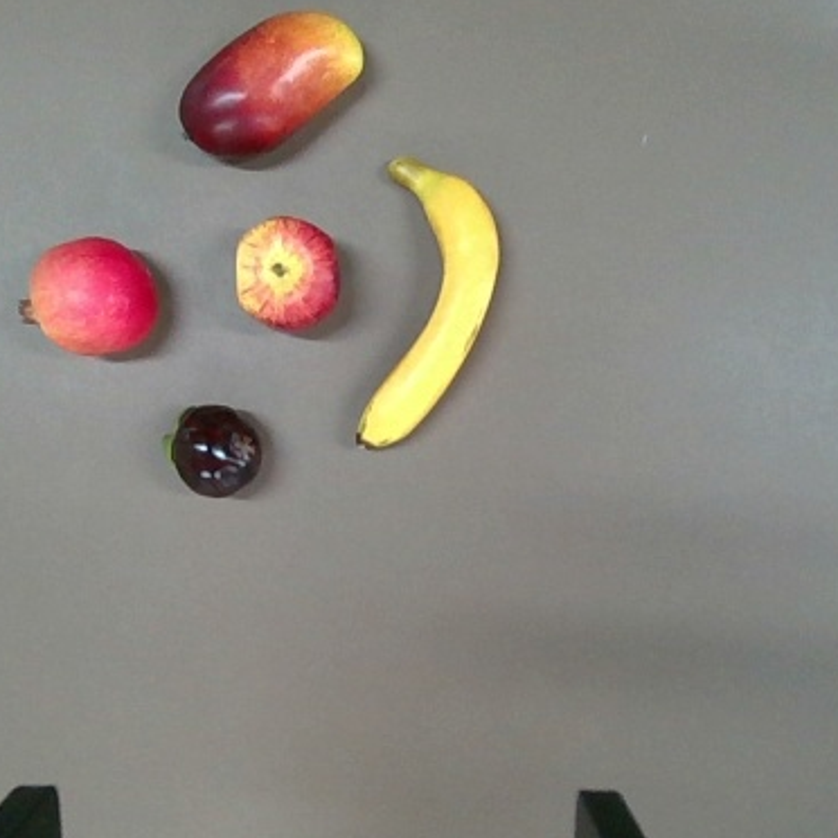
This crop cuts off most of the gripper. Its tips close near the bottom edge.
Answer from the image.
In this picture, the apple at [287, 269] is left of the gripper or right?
left
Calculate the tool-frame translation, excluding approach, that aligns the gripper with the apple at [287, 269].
left 43 mm, up 174 mm
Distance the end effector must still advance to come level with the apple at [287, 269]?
roughly 389 mm
